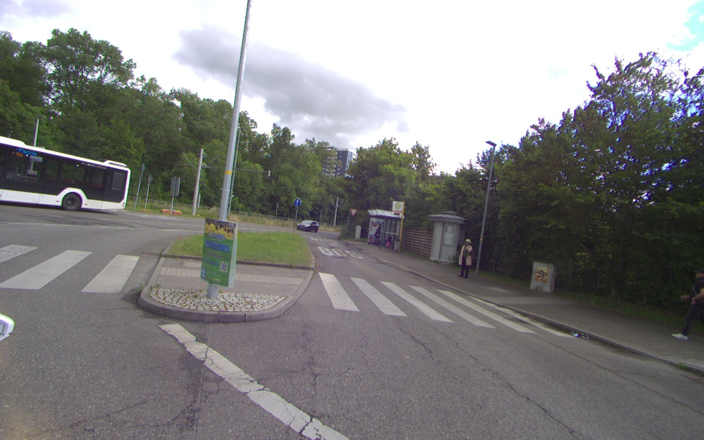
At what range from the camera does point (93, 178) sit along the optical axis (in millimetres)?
21255

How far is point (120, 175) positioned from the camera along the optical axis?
22.0 meters

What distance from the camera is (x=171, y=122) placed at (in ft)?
217

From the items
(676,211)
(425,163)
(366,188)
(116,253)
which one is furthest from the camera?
(425,163)

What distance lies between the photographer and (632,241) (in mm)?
13506

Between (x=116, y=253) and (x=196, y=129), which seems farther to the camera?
(x=196, y=129)

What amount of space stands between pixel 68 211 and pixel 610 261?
1072 inches

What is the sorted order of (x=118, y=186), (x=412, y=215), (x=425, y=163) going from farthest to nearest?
1. (x=425, y=163)
2. (x=412, y=215)
3. (x=118, y=186)

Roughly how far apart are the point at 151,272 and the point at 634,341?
35.6 feet

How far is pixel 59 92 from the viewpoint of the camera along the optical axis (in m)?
67.9

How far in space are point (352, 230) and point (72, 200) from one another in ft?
83.2

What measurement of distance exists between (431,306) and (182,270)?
5.92 meters

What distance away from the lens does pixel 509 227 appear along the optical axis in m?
18.6

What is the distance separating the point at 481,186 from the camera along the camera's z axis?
68.2ft

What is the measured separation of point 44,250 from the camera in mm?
8071

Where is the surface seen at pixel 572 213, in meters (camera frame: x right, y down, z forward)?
(8.13, -0.60, 13.42)

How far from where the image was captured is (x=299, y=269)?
11063mm

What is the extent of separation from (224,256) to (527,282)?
50.6ft

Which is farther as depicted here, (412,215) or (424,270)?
(412,215)

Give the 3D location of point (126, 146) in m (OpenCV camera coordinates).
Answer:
(-31.68, -11.24, 50.44)

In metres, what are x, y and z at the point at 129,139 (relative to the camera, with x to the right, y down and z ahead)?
(-31.53, -12.21, 51.03)

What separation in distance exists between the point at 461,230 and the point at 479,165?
5203mm

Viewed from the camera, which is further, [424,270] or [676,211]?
[424,270]
